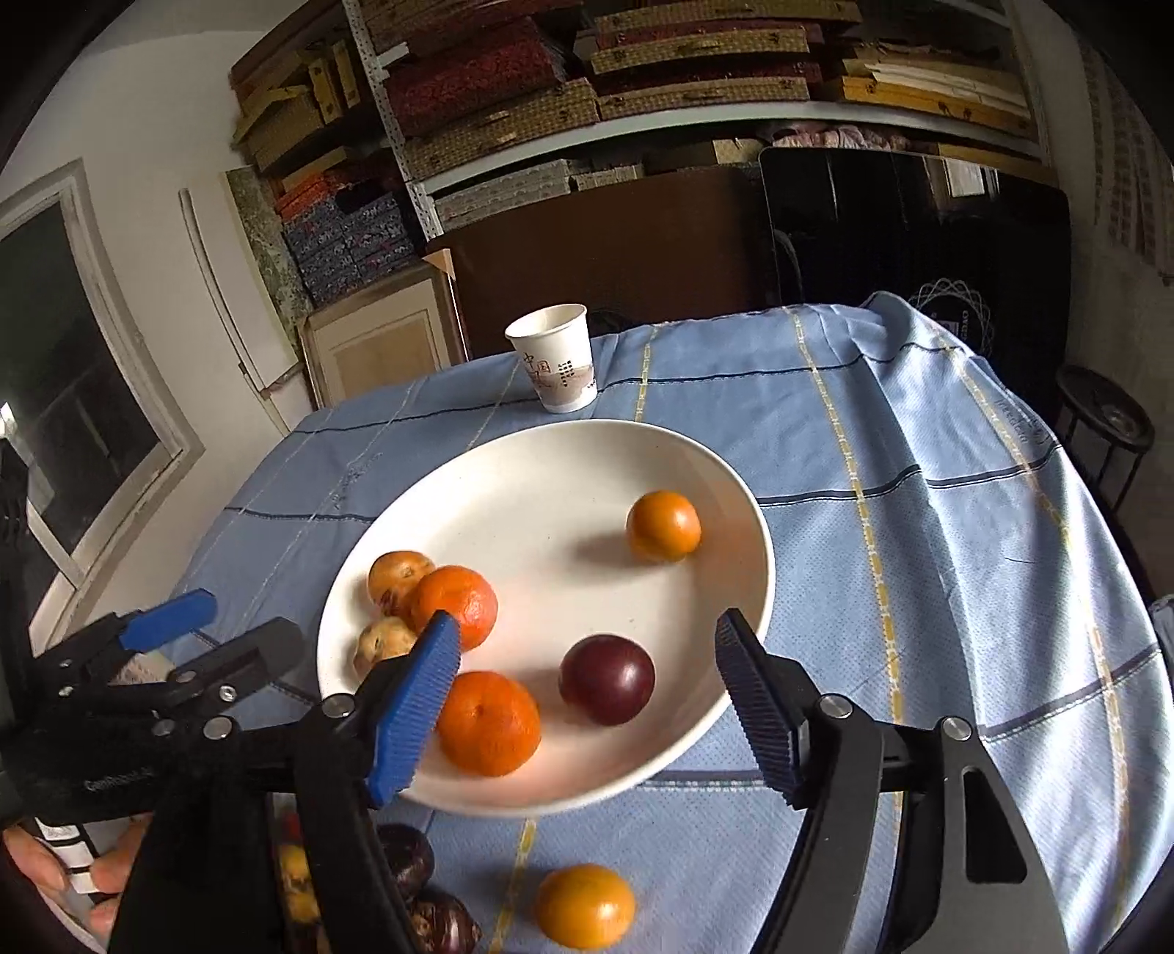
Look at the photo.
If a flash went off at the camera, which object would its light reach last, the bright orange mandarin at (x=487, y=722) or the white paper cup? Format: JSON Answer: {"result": "the white paper cup"}
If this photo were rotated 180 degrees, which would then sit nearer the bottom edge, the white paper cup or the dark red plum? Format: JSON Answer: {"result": "the white paper cup"}
